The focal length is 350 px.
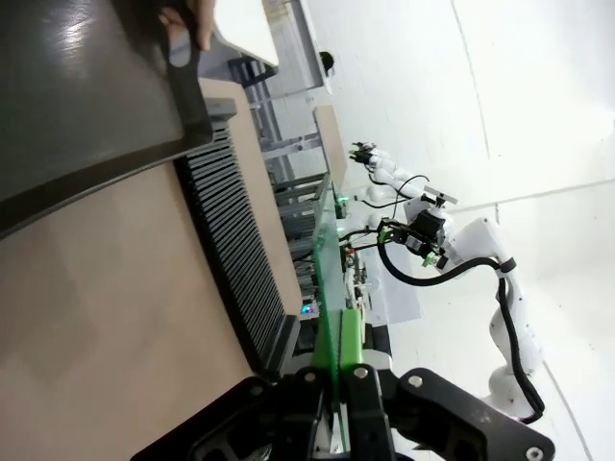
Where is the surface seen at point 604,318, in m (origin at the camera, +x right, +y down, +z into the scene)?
(3.717, 1.039, 3.125)

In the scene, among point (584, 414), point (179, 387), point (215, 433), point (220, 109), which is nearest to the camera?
point (215, 433)

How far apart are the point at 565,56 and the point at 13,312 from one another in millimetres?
5097

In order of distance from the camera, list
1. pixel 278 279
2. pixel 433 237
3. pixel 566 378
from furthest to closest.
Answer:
pixel 566 378 → pixel 278 279 → pixel 433 237

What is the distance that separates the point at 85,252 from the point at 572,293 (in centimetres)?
525.3

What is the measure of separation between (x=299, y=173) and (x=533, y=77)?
10.452ft

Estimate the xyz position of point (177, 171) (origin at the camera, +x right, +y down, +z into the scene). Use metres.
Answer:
(-0.180, -0.088, 0.452)

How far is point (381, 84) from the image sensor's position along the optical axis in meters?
3.65

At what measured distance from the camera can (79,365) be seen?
241 millimetres

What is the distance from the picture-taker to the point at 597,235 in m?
3.96

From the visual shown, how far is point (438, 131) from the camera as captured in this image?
379.6 centimetres

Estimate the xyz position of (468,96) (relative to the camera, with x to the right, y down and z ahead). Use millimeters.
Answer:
(1885, -1632, 3576)

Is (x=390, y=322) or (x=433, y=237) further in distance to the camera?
(x=390, y=322)

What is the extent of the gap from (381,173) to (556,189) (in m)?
3.19

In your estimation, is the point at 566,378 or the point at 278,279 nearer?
the point at 278,279

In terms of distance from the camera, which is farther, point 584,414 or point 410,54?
point 410,54

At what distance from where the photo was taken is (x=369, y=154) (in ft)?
8.18

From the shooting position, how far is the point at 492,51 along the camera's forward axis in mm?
3304

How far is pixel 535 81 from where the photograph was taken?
10.968 feet

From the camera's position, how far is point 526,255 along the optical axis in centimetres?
427.6

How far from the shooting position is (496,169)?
3.89 metres

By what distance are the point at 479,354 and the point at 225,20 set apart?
4.00 m
